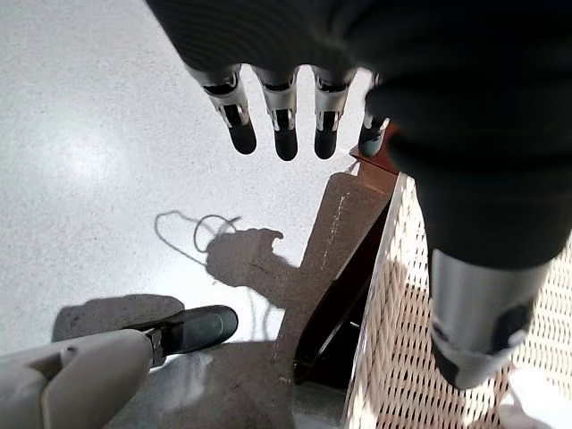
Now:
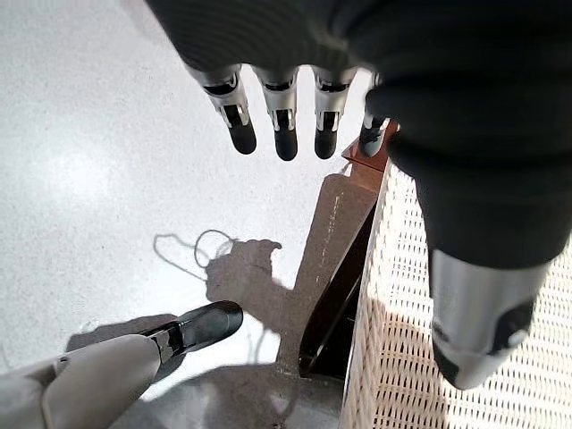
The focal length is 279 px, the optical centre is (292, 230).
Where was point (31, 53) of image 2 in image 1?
[30, 31]
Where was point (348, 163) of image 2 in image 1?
[355, 161]
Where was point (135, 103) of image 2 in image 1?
[135, 88]
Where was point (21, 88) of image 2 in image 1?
[17, 67]
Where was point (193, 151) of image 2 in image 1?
[194, 142]
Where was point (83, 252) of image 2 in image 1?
[75, 243]
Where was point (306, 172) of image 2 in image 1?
[311, 169]
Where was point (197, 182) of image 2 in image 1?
[196, 175]
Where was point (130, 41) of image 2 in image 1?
[133, 23]
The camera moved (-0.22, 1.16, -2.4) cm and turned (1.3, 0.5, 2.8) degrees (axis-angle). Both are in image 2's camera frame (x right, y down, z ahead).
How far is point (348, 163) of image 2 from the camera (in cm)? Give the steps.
Same point in image 1: (355, 161)
Lens distortion: small
Without the rotation = (355, 161) rotated by (-1.3, -0.5, -2.8) degrees = (349, 165)
Parallax in y = 165 - 163 = 2 px, too small to triangulate
Depth by eye ~ 67.6 cm
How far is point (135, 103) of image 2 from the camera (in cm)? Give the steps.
Same point in image 1: (135, 88)
Lens distortion: small
Without the rotation = (135, 88) rotated by (-1.3, -0.5, -2.8) degrees = (127, 103)
Parallax in x = 127 - 135 = -8 px, too small to triangulate
Depth by eye ~ 57.3 cm
